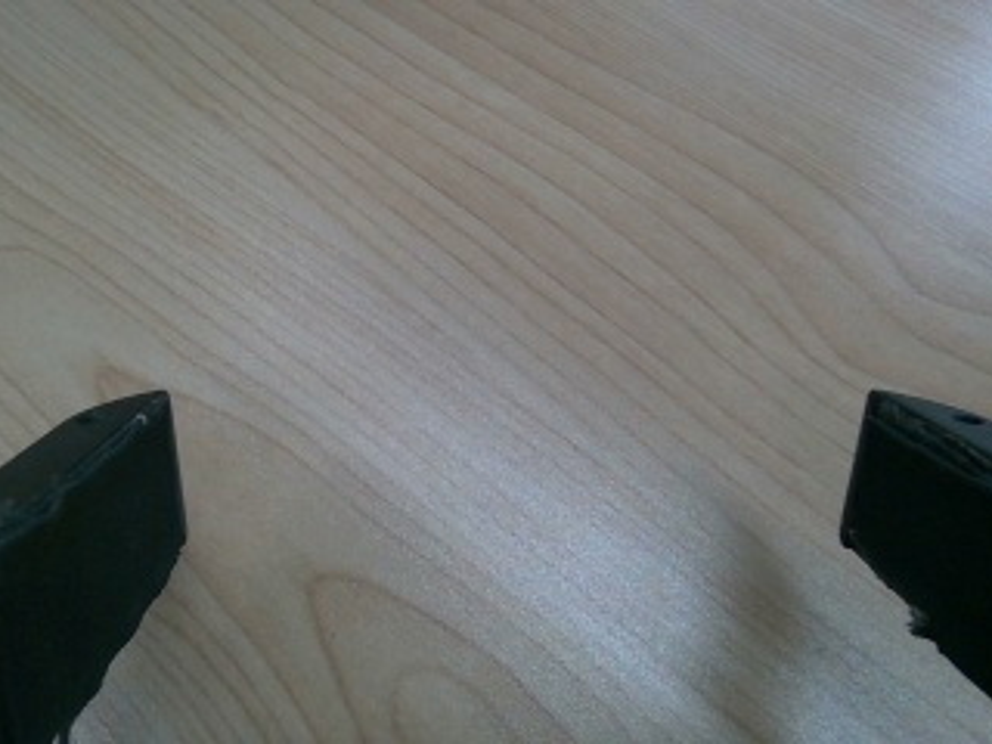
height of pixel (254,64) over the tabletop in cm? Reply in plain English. Its height is 0.0 cm.
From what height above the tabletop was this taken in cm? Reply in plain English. It's 11.1 cm up.
